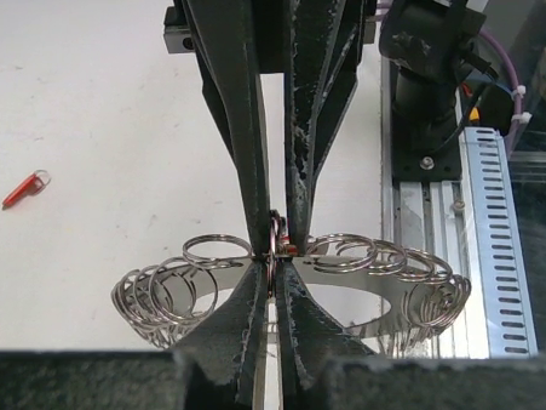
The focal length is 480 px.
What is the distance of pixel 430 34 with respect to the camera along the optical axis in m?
0.41

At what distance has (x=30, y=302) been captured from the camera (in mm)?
468

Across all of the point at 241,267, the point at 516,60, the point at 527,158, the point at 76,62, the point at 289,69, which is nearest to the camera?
the point at 289,69

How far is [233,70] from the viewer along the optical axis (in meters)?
0.13

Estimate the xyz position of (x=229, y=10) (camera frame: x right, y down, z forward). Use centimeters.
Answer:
(-1.1, -5.1, 12.4)

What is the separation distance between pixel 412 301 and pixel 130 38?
62.1 centimetres

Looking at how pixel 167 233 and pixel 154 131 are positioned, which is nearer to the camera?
pixel 167 233

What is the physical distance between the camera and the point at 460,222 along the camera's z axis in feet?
1.51

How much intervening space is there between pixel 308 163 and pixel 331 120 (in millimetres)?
42

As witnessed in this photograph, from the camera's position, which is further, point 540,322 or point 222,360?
point 540,322

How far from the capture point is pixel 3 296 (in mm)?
476

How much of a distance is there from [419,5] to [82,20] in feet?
1.69

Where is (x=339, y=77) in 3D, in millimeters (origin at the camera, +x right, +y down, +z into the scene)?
(24, -46, 174)

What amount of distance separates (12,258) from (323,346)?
505 millimetres

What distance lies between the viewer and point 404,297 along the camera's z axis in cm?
17.1

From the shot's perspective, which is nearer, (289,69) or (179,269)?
(289,69)

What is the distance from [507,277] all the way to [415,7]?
0.828 ft

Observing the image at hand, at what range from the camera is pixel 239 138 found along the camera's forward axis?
0.13 m

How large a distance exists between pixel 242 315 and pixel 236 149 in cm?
5.3

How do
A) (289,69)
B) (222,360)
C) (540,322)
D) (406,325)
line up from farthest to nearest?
(540,322)
(406,325)
(289,69)
(222,360)

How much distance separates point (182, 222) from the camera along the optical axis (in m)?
0.50

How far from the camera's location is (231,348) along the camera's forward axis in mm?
80

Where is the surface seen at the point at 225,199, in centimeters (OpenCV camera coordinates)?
(-5.0, -0.6, 50.5)
